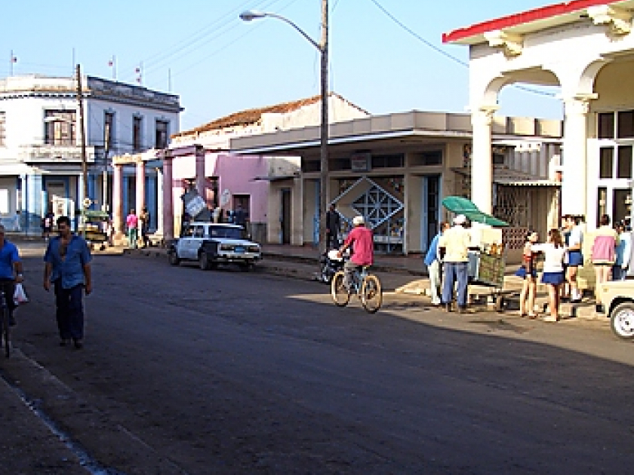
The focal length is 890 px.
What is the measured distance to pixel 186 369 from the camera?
408 inches

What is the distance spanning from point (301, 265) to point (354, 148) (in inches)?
212

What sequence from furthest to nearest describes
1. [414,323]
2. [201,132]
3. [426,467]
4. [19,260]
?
[201,132]
[414,323]
[19,260]
[426,467]

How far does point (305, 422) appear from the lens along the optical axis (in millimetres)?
7773

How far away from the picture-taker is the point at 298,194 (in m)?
36.0

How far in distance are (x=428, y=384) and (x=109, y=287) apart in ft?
42.0

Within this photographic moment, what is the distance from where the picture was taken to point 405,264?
2714cm

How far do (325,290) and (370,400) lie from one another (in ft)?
42.1

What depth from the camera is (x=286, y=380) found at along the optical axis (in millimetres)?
9714

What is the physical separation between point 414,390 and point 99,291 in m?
12.1

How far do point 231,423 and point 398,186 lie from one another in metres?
23.4

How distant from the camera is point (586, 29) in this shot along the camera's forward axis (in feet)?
62.7

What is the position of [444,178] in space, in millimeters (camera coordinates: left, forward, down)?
(-4059, 28487, -1884)

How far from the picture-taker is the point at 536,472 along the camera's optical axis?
6392mm

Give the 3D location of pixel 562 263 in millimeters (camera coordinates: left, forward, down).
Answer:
(-4449, 16351, 472)

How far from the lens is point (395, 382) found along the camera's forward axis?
970 centimetres

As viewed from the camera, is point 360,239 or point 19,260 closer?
point 19,260

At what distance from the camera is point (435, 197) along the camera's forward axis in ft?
96.6

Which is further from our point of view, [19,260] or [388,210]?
[388,210]

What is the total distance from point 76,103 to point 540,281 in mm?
41087

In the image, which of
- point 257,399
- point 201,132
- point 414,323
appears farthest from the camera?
point 201,132

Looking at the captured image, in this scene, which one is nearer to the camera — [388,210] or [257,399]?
[257,399]

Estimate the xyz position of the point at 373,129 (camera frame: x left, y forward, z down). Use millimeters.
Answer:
(-1719, 27376, -3322)
